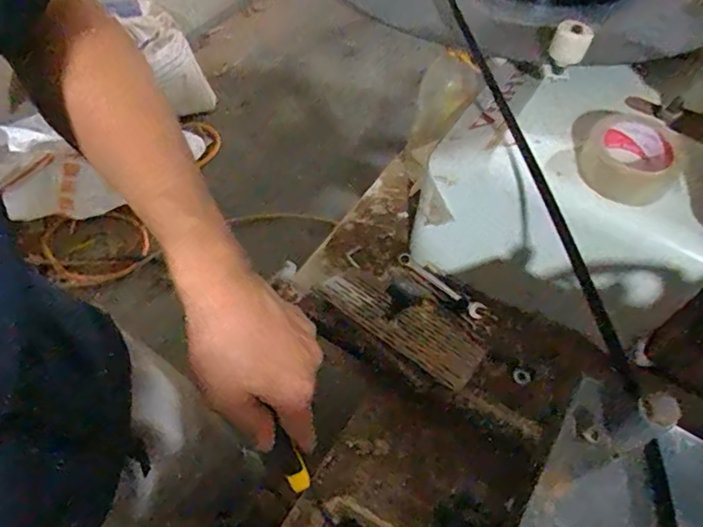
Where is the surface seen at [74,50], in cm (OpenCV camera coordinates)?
(-17.9, -13.7, 34.1)

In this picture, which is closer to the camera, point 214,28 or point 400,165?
point 400,165

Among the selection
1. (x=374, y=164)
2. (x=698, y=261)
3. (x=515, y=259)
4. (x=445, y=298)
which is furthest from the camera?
(x=374, y=164)

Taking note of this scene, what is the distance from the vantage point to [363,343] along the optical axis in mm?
689

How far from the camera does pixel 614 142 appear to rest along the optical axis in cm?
64.0

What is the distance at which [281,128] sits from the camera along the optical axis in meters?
2.317

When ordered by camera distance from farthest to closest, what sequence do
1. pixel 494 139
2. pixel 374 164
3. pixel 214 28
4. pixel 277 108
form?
pixel 214 28 → pixel 277 108 → pixel 374 164 → pixel 494 139

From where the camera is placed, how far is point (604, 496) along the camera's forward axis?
14.40 inches

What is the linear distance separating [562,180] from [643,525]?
1.288ft

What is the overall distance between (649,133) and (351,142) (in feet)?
5.411

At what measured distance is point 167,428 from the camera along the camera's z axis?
0.623 meters

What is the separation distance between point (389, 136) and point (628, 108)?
1436mm

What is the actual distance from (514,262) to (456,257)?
0.101 meters

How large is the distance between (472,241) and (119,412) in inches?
20.41

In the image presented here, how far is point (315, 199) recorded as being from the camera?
2173 millimetres

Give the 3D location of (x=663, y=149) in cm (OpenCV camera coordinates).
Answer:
(35.9, -13.1, 60.7)

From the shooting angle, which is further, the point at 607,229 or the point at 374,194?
the point at 374,194

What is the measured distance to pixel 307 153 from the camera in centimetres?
222.0

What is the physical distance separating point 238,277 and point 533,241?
486 millimetres

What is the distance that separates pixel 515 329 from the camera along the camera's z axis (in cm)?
80.2

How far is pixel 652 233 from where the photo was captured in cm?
60.3

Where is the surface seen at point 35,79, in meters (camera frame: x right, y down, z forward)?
(-0.202, -0.118, 0.337)

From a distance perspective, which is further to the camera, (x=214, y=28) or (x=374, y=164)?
(x=214, y=28)
